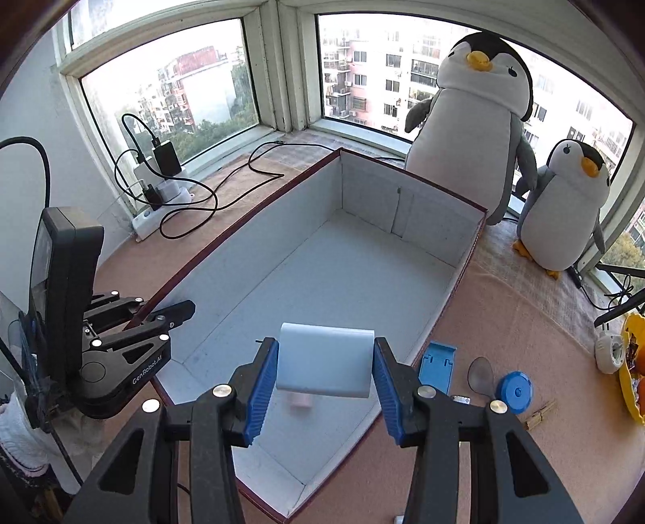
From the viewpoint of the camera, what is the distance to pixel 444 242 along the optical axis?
0.278 meters

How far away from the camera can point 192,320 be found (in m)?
0.223

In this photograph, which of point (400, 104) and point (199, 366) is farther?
point (400, 104)

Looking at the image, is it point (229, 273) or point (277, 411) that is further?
point (229, 273)

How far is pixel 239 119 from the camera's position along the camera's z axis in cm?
48.1

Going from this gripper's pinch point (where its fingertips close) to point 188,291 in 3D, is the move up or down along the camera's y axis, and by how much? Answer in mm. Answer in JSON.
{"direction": "up", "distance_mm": 26}

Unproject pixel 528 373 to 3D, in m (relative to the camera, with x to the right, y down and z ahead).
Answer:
(0.247, 0.114, 0.207)

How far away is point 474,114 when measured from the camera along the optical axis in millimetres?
221

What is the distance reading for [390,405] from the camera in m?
0.077

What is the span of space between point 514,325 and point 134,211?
0.655 meters

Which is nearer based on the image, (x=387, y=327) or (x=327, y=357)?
(x=327, y=357)

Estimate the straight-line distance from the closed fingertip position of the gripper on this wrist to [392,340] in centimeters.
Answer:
14.0

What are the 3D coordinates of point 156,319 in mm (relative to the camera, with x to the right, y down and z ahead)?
(-132, 31, 162)

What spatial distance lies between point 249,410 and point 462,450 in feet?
0.768

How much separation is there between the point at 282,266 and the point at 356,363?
213mm

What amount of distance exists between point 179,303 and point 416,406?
0.204 m

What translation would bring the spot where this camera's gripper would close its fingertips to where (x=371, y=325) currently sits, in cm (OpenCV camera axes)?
(4.9, 1.2, 13.0)

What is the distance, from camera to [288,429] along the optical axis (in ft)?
0.667

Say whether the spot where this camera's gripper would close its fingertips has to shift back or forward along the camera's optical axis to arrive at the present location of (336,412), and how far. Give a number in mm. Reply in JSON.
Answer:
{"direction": "forward", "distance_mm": 82}

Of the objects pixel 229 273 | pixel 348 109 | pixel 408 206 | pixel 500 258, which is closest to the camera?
pixel 229 273

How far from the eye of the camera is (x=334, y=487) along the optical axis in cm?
16.9

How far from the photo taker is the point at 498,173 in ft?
0.834

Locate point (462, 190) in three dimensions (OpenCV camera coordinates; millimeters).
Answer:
(195, -126, 296)

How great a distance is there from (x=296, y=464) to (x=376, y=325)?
0.165 meters

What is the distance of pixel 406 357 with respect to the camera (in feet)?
0.770

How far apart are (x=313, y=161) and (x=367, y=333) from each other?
0.424 metres

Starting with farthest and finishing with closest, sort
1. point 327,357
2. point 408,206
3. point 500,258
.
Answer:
point 500,258 → point 408,206 → point 327,357
